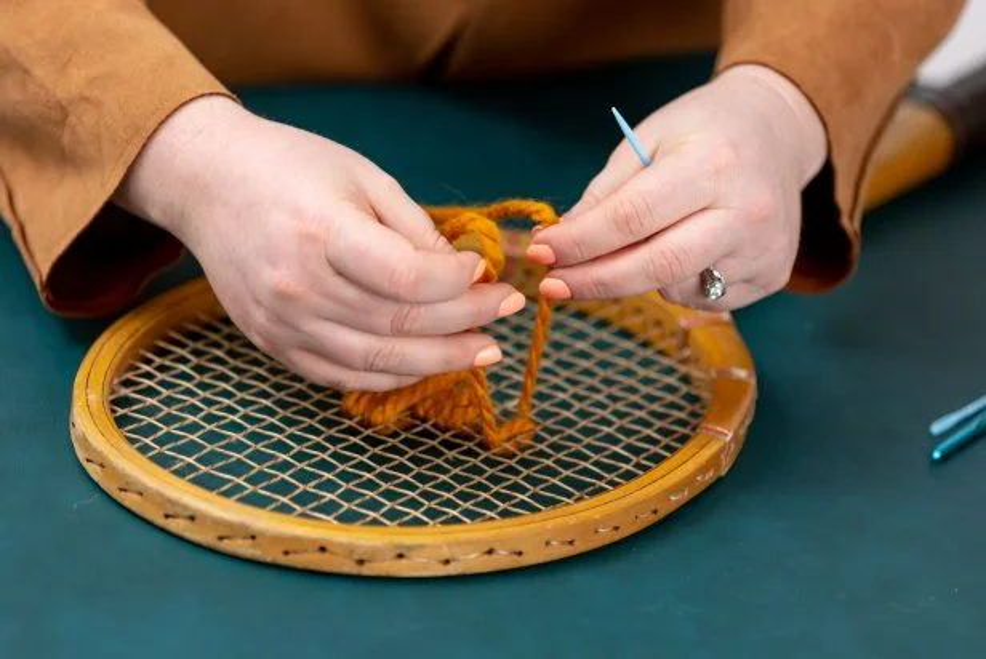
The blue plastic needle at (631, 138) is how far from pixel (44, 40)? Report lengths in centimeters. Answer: 24.1
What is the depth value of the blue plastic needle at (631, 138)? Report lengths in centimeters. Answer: 80.1
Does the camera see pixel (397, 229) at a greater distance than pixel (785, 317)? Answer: nope
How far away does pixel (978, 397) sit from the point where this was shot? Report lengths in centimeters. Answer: 89.5
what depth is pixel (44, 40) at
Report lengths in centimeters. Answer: 86.1
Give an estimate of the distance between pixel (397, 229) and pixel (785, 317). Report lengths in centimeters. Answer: 25.0
